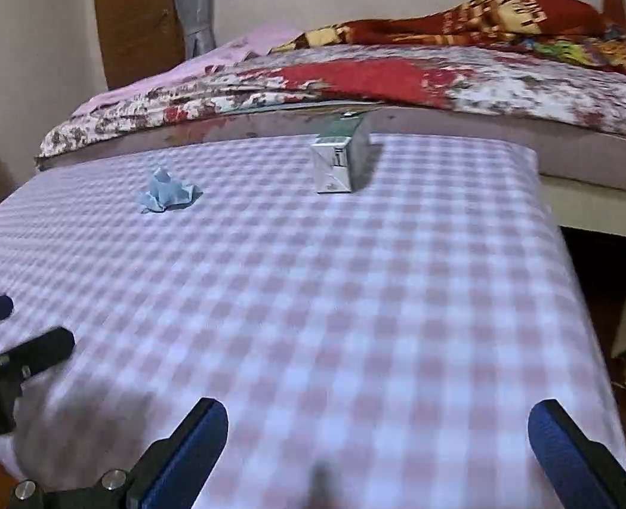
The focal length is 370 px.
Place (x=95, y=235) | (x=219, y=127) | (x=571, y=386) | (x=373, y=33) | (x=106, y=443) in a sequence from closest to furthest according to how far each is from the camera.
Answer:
(x=571, y=386) → (x=106, y=443) → (x=95, y=235) → (x=219, y=127) → (x=373, y=33)

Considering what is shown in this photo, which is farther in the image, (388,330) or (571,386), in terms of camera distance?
(388,330)

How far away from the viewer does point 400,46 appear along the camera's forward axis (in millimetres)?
1013

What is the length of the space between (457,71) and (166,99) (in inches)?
22.33

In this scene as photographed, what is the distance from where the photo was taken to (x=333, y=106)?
57.9 cm

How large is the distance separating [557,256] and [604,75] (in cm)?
101.3

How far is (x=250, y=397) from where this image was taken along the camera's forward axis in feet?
0.62

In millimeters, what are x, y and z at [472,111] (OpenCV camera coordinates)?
(236, -229, 499)

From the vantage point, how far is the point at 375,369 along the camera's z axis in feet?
0.62

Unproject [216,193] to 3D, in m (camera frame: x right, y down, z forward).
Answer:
(-0.118, -0.075, 0.430)

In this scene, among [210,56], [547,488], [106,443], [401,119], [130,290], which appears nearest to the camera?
[547,488]

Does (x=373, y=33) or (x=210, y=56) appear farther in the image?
(x=210, y=56)

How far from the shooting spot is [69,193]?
58.2cm

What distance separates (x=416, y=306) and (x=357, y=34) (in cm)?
130.8

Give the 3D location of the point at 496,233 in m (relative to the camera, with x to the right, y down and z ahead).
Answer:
(0.148, -0.020, 0.273)

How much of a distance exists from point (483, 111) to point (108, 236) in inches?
21.70

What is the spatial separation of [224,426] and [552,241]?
0.28 meters

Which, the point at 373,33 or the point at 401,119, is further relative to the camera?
the point at 373,33

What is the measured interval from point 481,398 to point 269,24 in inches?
84.79

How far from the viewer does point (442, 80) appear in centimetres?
52.0

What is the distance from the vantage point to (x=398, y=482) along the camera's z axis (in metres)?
0.14

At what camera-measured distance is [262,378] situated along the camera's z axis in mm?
199

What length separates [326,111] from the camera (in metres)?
0.58
